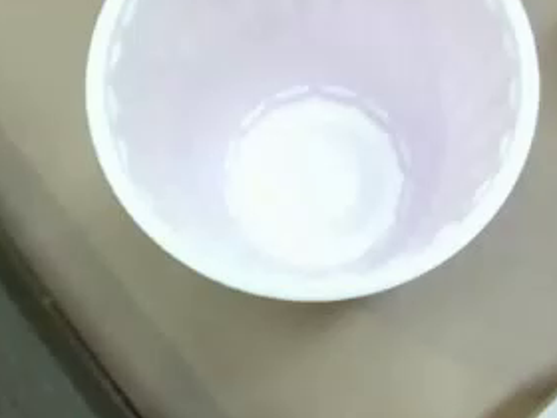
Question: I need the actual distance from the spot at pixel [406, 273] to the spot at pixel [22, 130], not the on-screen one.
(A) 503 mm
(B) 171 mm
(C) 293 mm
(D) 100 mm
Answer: B

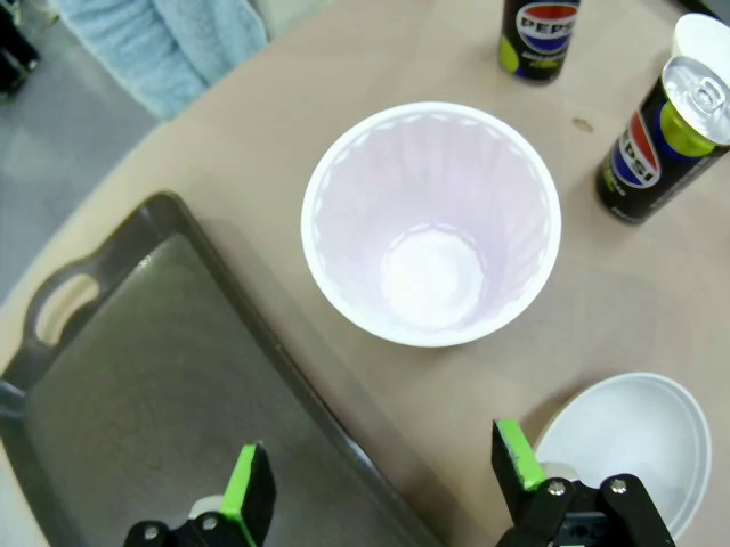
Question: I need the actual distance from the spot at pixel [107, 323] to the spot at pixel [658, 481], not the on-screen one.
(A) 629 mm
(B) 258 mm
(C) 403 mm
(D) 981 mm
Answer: C

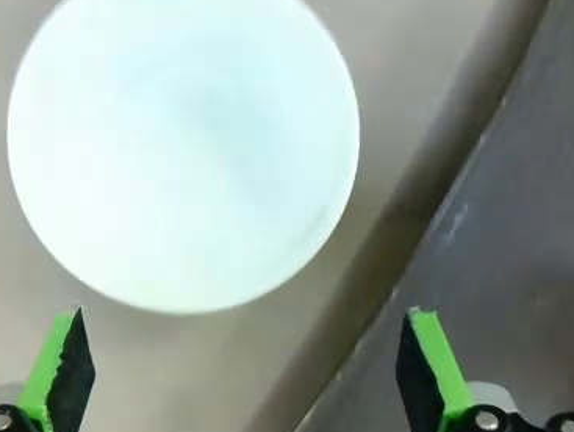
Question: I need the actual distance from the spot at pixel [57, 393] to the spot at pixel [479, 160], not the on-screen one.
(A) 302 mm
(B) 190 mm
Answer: B

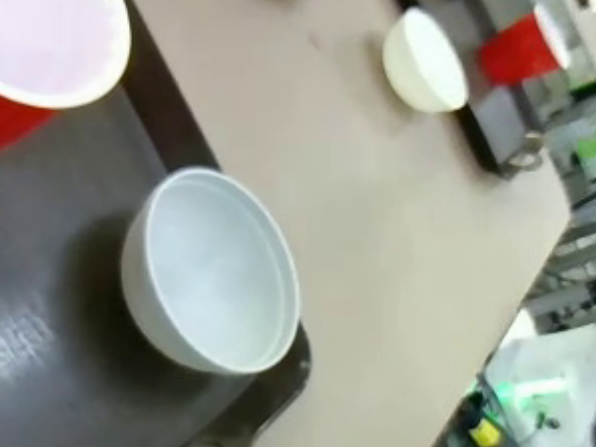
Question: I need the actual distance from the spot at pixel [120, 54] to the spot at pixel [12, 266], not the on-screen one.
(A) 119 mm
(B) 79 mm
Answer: A

